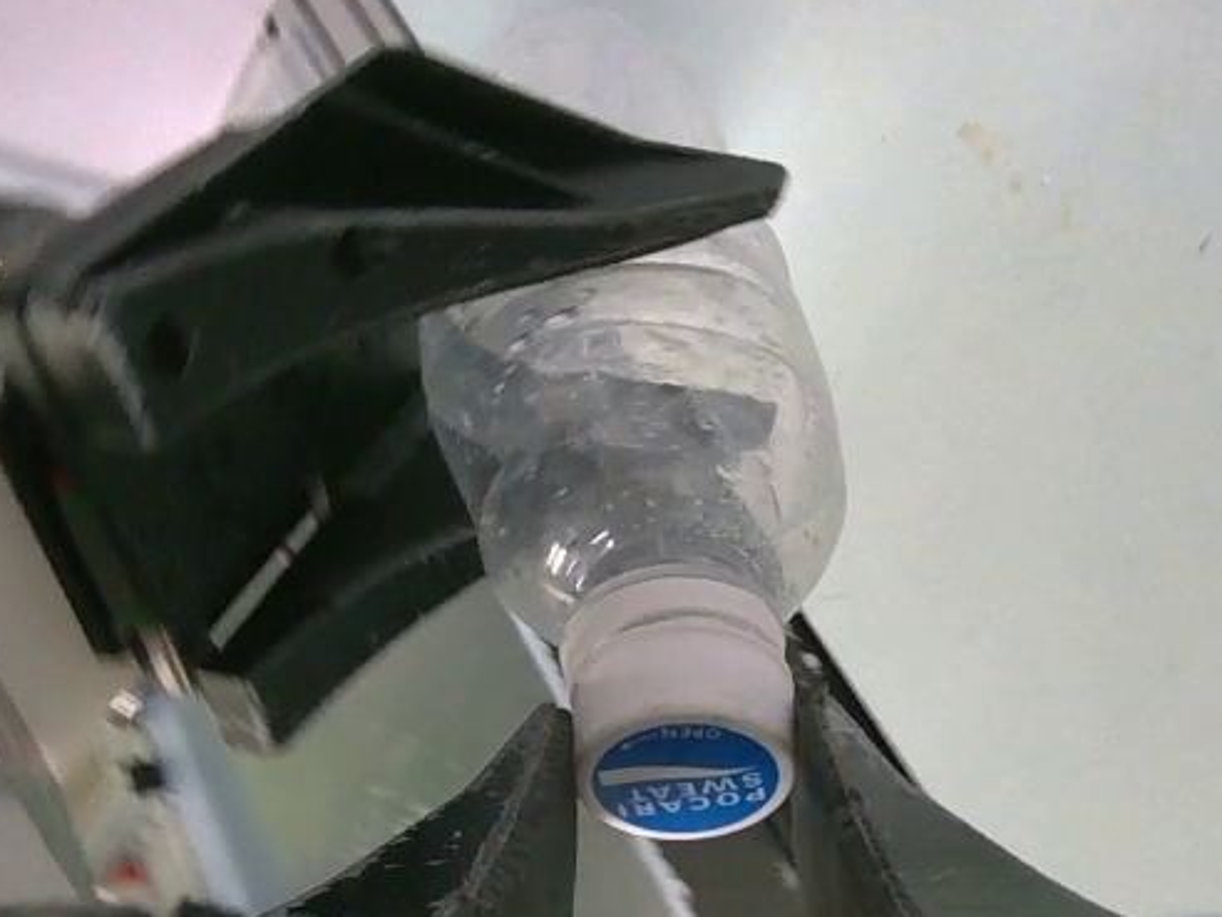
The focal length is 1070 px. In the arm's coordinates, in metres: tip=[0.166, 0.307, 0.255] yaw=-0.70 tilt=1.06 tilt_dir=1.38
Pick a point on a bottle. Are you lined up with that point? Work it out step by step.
Bottle: pixel (627, 386)
Spot straight below the gripper: (1215, 629)
Offset right in the image ≈ -0.019 m
Offset up in the image ≈ 0.049 m
Image right, in the arm's axes = (cos(yaw), sin(yaw)) = (cos(-0.70), sin(-0.70)) = (0.765, -0.644)
Image up, in the arm's axes = (-sin(yaw), cos(yaw)) = (0.644, 0.765)
Move = offset right × image right + offset up × image up = -0.019 × (0.765, -0.644) + 0.049 × (0.644, 0.765) = (0.017, 0.050) m
Target = tip + move = (0.166, 0.307) + (0.017, 0.050) = (0.183, 0.357) m
Distance to move = √(0.017² + 0.050²) = 0.053 m
Lined up (within 0.02 m)? 0.053 ≥ 0.02, so no
